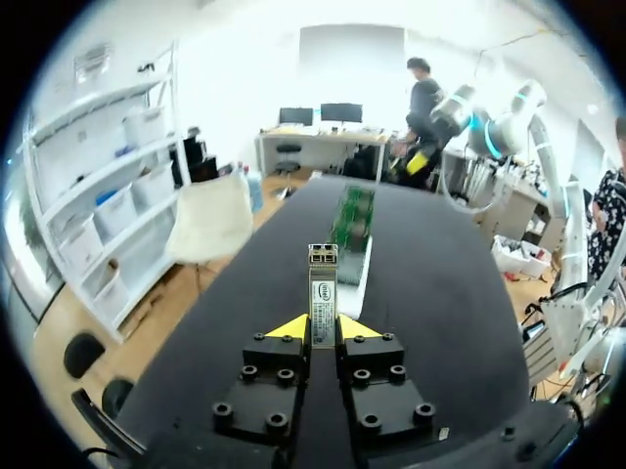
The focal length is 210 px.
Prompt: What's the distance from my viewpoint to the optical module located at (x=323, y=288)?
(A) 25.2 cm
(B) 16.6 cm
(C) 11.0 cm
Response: C

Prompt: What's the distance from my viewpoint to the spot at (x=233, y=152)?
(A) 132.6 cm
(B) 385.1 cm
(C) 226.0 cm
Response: C

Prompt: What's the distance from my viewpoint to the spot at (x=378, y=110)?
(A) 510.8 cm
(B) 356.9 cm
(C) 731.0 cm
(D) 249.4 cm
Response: D

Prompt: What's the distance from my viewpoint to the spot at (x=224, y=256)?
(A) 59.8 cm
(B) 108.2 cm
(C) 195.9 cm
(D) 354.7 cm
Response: B

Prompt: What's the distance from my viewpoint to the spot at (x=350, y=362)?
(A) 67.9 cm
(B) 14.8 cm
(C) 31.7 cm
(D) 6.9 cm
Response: D

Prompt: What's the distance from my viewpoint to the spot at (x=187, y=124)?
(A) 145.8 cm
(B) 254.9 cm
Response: A

